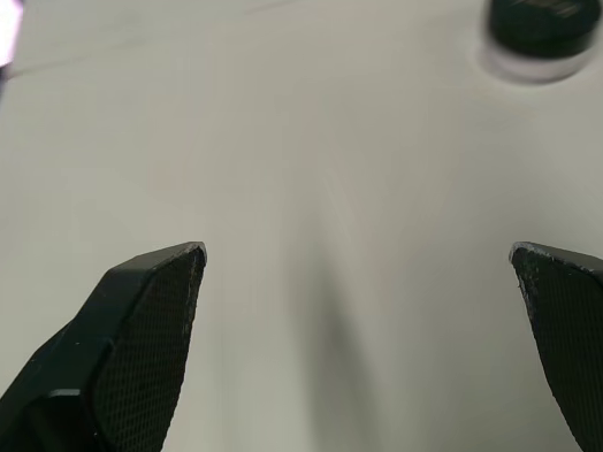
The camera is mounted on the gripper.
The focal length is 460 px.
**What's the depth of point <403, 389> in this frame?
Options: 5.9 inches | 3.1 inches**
5.9 inches

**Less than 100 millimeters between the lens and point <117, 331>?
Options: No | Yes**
Yes

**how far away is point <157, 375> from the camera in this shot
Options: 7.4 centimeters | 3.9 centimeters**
7.4 centimeters

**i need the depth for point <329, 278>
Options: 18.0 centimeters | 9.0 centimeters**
18.0 centimeters

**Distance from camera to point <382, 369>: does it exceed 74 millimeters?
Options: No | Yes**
Yes

